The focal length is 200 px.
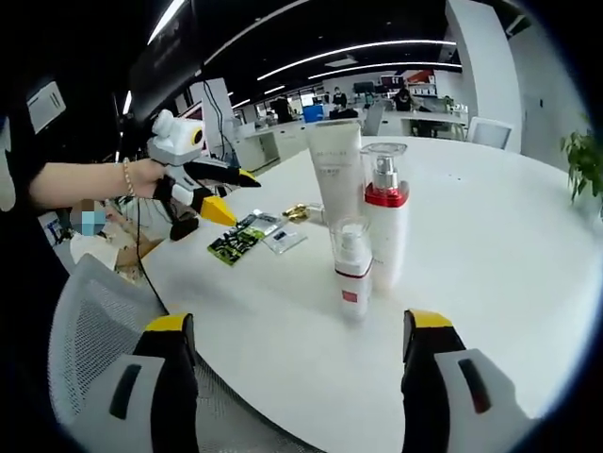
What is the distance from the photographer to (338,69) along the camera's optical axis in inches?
170.49

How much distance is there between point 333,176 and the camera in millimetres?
192

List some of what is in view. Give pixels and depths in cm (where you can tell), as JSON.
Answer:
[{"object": "spray bottle", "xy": [350, 264], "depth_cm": 15.2}, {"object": "mesh chair", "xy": [93, 331]}]

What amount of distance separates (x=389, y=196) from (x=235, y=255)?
0.296 metres

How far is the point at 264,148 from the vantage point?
3790 millimetres

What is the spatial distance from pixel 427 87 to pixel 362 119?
156.94 inches

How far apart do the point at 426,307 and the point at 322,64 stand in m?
6.268

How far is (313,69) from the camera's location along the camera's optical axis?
4404 millimetres

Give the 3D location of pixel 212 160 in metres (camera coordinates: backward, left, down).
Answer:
(-0.312, 0.150, -0.116)

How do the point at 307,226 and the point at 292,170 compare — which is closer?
the point at 307,226

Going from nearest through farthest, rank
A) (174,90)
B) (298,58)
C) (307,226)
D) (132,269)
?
(307,226) → (174,90) → (132,269) → (298,58)

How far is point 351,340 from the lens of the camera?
182 millimetres

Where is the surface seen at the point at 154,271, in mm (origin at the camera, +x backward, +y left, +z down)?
(-386, 354, 108)

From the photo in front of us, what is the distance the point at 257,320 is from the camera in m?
0.233

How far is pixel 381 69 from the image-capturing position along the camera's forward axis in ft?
13.237

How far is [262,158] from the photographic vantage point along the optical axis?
383.2 centimetres

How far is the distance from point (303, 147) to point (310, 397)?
2.940m

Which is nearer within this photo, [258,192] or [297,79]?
[258,192]
